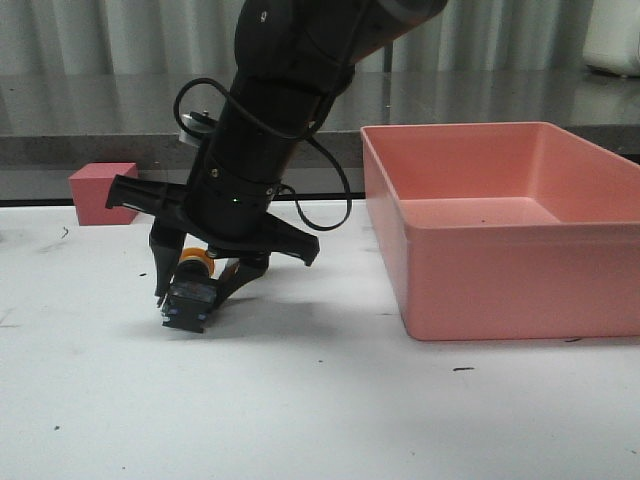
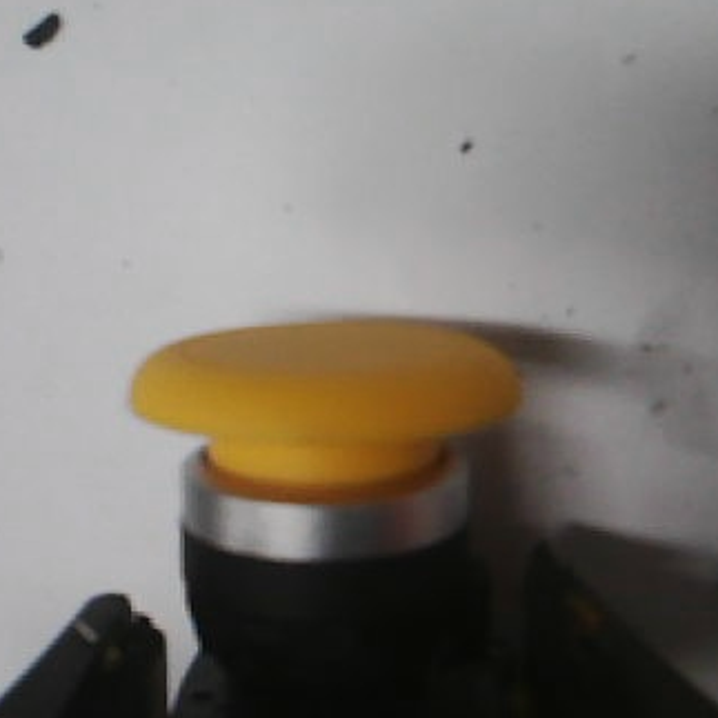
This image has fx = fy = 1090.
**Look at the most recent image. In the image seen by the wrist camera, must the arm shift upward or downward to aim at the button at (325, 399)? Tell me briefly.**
Looks like up.

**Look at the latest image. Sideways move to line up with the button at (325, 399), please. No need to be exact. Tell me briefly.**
Maybe 2 millimeters left.

